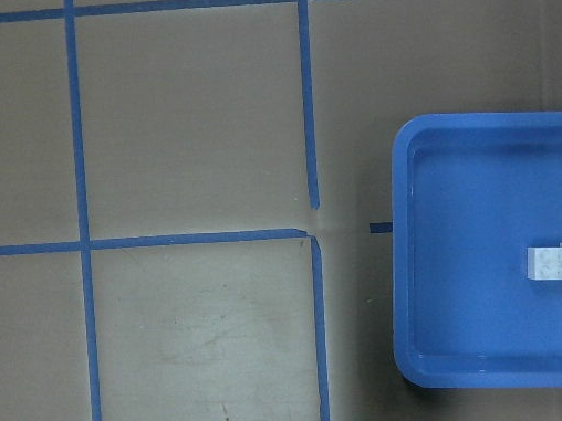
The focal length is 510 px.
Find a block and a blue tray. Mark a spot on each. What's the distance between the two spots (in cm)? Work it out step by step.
Block: pixel (545, 262), depth ≈ 50.6 cm
Blue tray: pixel (491, 185), depth ≈ 52.3 cm
Gap in the image plane ≈ 9.2 cm
Depth gap = 52.3 − 50.6 = 1.7 cm
Straight-line distance = √(gap in the image plane² + depth gap²) = √(9.2² + 1.7²) = 9.4 cm
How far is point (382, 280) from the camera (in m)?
0.530
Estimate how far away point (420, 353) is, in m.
0.531
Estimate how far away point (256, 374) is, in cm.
53.7
